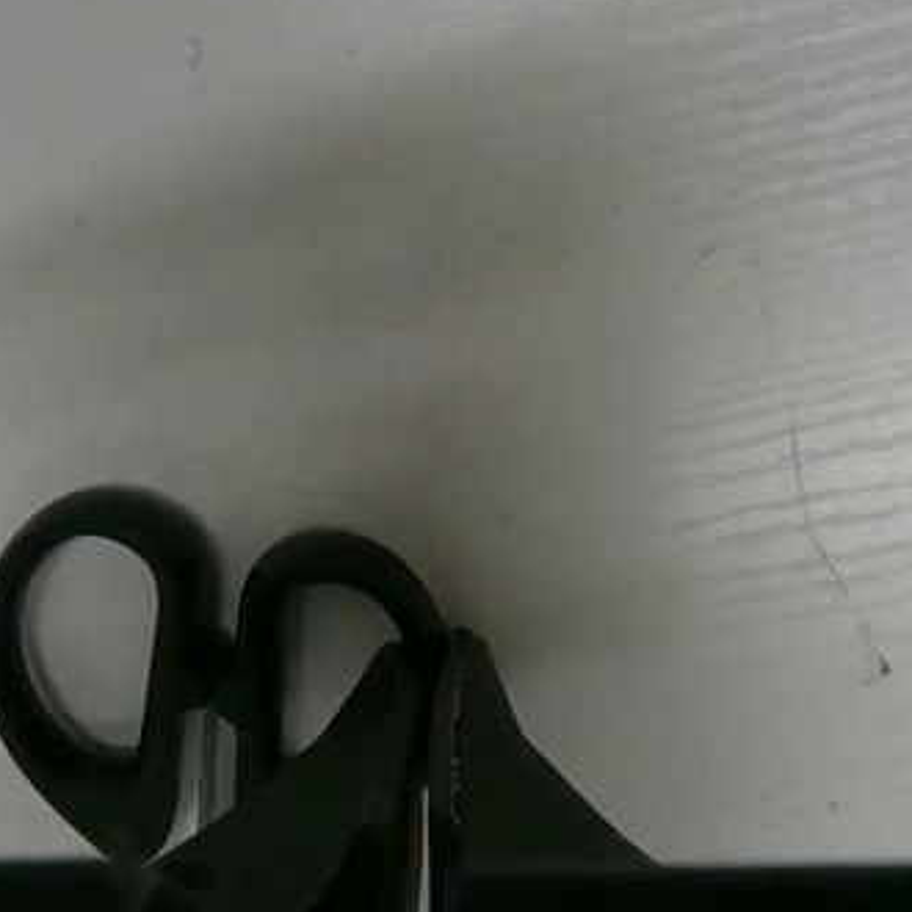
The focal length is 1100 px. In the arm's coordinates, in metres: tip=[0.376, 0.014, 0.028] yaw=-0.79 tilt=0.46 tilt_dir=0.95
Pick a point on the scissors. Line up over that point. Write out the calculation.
Scissors: at (120, 797)
Where the gripper would land: (443, 646)
Error right in the picture ≈ -0.047 m
Error up in the picture ≈ -0.023 m
Picture right, in the arm's axes = (cos(yaw), sin(yaw)) = (cos(-0.79), sin(-0.79)) = (0.704, -0.710)
Picture up, in the arm's axes = (-sin(yaw), cos(yaw)) = (0.710, 0.704)
Move = error right × picture right + error up × picture up = -0.047 × (0.704, -0.710) + (-0.023) × (0.710, 0.704) = (-0.049, 0.017) m
Target = tip + move = (0.376, 0.014) + (-0.049, 0.017) = (0.327, 0.031) m
Distance to move = √((-0.049)² + 0.017²) = 0.052 m
Already lined up (within 0.02 m)? 0.052 ≥ 0.02, so no
